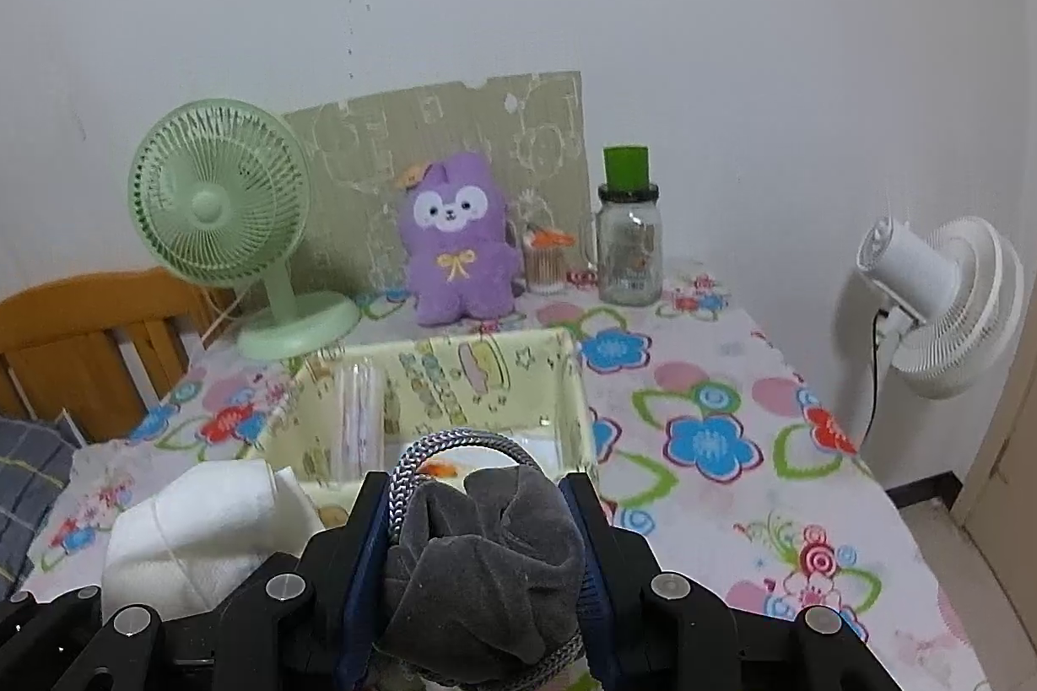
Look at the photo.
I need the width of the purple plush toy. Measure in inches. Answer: 4.9 inches
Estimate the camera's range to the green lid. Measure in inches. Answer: 20.8 inches
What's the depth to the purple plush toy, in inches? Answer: 23.5 inches
